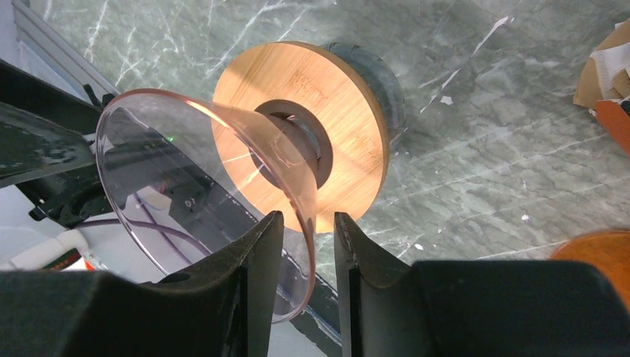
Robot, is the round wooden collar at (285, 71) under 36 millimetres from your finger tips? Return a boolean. false
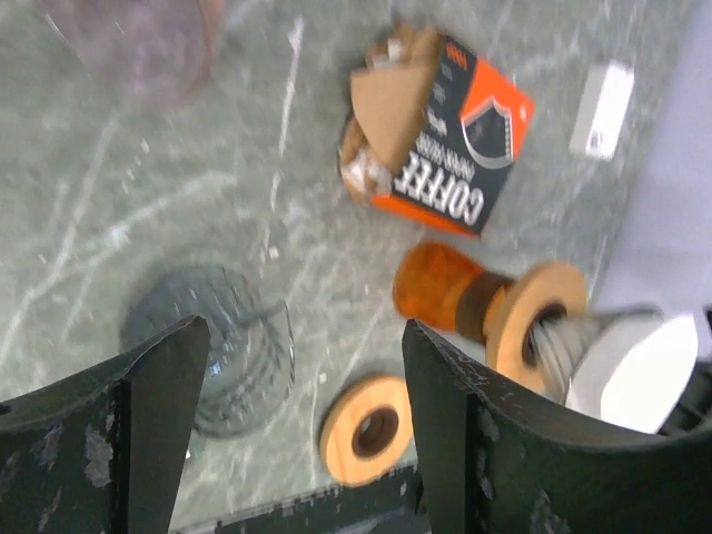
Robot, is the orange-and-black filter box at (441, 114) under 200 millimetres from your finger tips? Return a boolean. false
